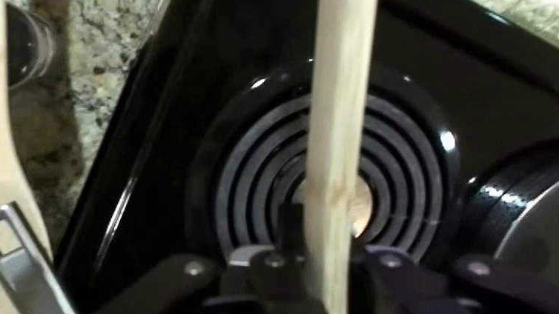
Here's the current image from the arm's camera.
Find the distance between the black stove seen at <176, 105> and the camera.
A. 325 millimeters
B. 174 millimeters
Answer:
A.
More than 200 millimeters between the camera and pixel <116, 34>?
A. Yes
B. No
Answer:
A.
How far is pixel <15, 222> from the black stove seen at <176, 105>?
A. 141 millimeters
B. 250 millimeters
Answer:
A.
